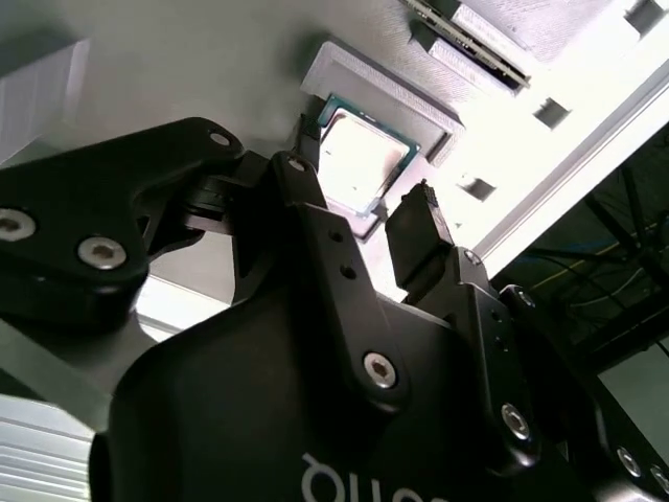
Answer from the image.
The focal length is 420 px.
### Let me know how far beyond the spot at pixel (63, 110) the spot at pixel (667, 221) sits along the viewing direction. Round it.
103 cm

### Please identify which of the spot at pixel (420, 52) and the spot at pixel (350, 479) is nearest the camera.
the spot at pixel (350, 479)

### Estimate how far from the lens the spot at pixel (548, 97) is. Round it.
16 cm

